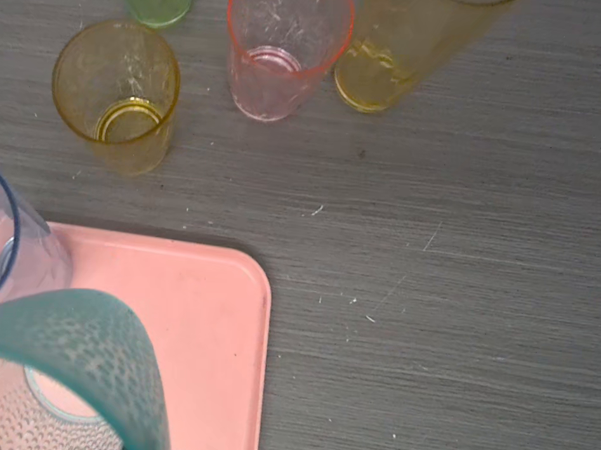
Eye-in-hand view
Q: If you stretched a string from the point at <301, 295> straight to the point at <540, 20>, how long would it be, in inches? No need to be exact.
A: Roughly 12 inches.
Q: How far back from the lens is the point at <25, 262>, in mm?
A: Roughly 185 millimetres.
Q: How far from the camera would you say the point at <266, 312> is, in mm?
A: Roughly 327 millimetres.
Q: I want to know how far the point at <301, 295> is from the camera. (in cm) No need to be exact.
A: Roughly 35 centimetres.
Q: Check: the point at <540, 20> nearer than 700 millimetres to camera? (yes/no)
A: Yes.
